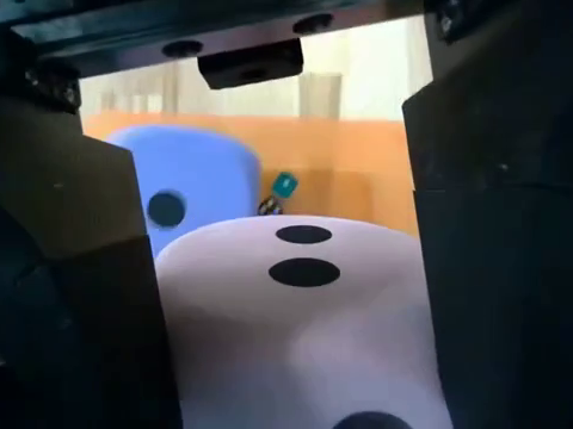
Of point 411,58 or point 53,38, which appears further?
point 411,58

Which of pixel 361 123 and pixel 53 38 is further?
pixel 361 123

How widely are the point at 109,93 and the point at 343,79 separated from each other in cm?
17.8

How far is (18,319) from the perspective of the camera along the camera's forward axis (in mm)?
52

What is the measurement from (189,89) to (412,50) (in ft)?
0.609

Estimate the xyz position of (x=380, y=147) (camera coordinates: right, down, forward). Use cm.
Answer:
(7.1, -5.2, 30.2)

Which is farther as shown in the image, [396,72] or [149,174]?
[396,72]

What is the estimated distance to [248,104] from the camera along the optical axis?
0.953 feet

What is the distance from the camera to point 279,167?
0.284 meters

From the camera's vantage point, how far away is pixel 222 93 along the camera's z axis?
0.289 meters

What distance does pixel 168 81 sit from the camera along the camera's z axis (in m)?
0.282

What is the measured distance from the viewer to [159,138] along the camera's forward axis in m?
0.192

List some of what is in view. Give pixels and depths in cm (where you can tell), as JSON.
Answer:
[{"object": "purple die", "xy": [189, 179], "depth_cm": 18.9}, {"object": "light pink die", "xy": [302, 322]}]

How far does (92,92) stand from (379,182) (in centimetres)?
22.1

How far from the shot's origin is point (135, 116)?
272 millimetres

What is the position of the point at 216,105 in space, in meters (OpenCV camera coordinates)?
(-0.052, -0.081, 0.285)

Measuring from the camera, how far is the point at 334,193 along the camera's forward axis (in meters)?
0.288
